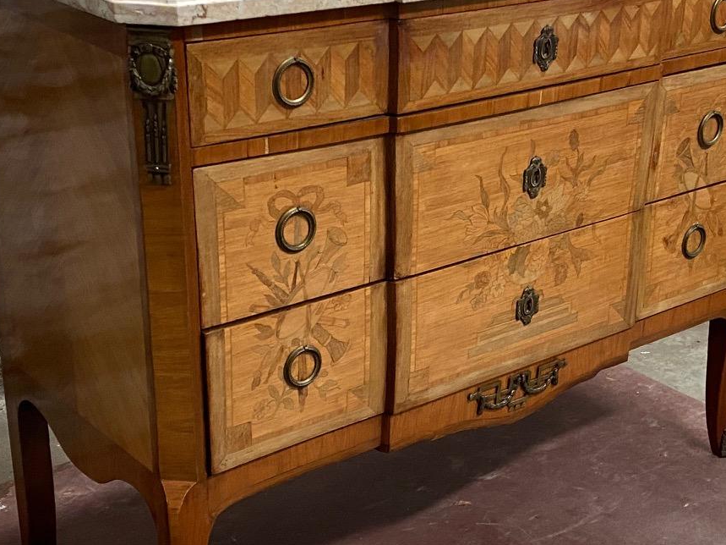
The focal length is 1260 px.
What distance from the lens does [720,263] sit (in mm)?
2295

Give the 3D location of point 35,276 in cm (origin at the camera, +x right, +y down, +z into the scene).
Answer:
(-47, 1, 187)

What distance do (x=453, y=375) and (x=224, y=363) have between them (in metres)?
0.41

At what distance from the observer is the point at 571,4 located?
1830 mm

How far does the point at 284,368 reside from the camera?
1.70m

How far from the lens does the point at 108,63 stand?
1538 mm

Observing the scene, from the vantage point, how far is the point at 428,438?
1947 millimetres

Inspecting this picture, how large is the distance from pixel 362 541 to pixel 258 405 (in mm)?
622

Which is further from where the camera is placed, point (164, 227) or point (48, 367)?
point (48, 367)

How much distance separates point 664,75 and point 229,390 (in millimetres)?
896

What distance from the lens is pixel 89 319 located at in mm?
1746

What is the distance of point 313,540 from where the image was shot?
223cm

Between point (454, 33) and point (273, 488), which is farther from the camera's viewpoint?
point (273, 488)

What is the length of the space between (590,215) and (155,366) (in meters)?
0.77

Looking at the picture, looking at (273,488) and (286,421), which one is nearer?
(286,421)

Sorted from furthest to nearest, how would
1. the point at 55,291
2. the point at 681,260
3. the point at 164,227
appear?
1. the point at 681,260
2. the point at 55,291
3. the point at 164,227

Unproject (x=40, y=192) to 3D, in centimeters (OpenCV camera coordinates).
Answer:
(-45, -11, 180)

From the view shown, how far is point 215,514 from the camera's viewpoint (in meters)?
1.71

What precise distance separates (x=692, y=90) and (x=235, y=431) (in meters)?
0.97

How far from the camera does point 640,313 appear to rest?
2168mm

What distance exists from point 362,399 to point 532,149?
0.45 metres

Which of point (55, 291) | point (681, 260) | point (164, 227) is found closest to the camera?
point (164, 227)

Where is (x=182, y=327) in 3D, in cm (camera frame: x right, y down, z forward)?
(-22, 7, 159)
